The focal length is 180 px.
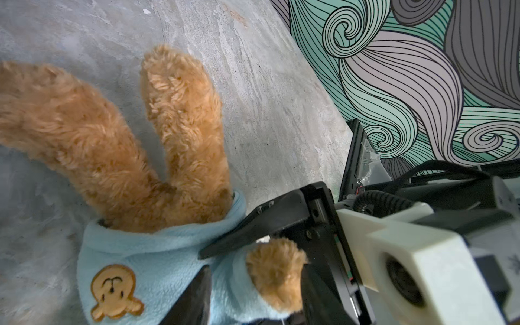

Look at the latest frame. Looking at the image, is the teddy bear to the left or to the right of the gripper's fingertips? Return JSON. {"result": "left"}
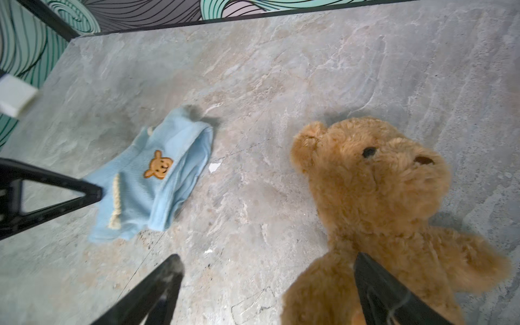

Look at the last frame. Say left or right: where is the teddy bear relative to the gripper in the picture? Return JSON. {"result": "right"}
